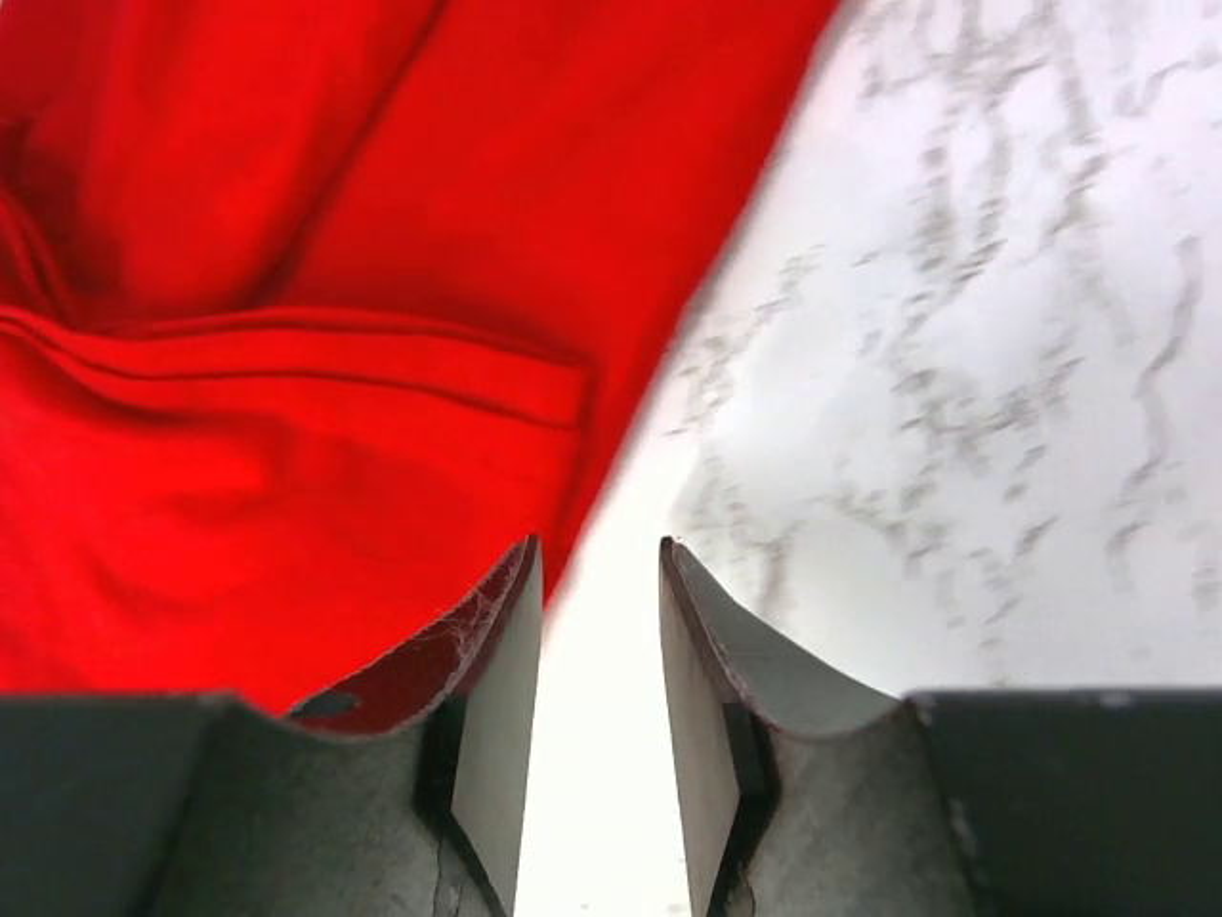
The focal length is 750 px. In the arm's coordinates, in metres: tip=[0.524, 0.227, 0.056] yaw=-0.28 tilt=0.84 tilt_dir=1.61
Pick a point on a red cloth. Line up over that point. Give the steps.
Red cloth: at (354, 266)
Spot straight below the gripper: (653, 531)
Gap right in the picture ≈ -0.078 m
Gap up in the picture ≈ 0.068 m
Picture right, in the arm's axes = (cos(yaw), sin(yaw)) = (cos(-0.28), sin(-0.28)) = (0.961, -0.276)
Picture up, in the arm's axes = (-sin(yaw), cos(yaw)) = (0.276, 0.961)
Move = gap right × picture right + gap up × picture up = -0.078 × (0.961, -0.276) + 0.068 × (0.276, 0.961) = (-0.056, 0.087) m
Target = tip + move = (0.524, 0.227) + (-0.056, 0.087) = (0.468, 0.314) m
Distance to move = √((-0.056)² + 0.087²) = 0.103 m
Lined up before the move (within 0.02 m)? 0.103 ≥ 0.02, so no
